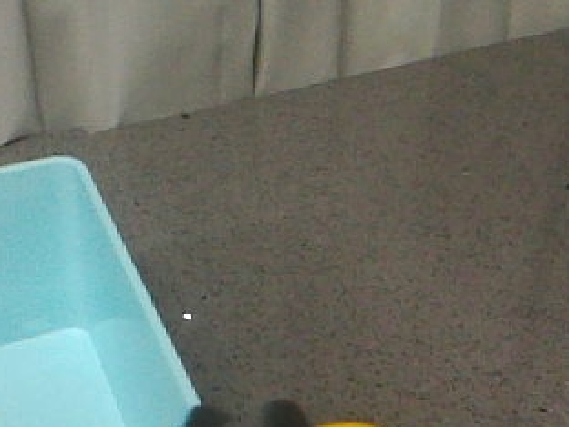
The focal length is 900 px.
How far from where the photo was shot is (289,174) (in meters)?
0.61

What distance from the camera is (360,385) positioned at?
455mm

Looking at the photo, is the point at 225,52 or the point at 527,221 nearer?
the point at 527,221

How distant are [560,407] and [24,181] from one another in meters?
0.28

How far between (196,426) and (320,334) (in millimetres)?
383

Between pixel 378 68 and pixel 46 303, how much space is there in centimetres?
39.5

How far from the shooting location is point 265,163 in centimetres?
62.4

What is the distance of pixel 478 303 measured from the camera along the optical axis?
1.675 ft

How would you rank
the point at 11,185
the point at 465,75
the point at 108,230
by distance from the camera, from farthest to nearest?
the point at 465,75, the point at 11,185, the point at 108,230

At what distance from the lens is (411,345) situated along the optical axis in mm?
481

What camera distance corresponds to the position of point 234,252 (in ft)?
1.78

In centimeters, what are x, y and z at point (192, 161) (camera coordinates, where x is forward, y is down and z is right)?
(62.3, -3.6, -6.4)

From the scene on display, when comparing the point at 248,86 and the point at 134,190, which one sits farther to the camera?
the point at 248,86

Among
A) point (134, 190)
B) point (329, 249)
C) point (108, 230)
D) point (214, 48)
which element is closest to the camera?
point (108, 230)

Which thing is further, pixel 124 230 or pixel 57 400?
pixel 124 230

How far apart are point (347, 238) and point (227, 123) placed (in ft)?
0.53

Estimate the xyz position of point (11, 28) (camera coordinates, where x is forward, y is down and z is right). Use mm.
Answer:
(599, -123, -182)

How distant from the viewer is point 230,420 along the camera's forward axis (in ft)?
0.34

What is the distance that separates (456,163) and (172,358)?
1.190 feet

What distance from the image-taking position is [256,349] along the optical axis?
474mm

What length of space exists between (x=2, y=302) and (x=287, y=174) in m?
0.23

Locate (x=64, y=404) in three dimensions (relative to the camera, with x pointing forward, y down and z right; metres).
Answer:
(0.429, 0.093, -0.107)

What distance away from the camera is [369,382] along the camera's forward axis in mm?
457
